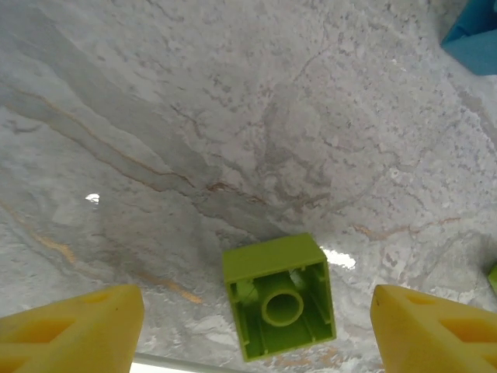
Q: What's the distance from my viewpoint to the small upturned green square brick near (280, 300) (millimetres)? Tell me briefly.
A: Roughly 103 millimeters from the viewpoint.
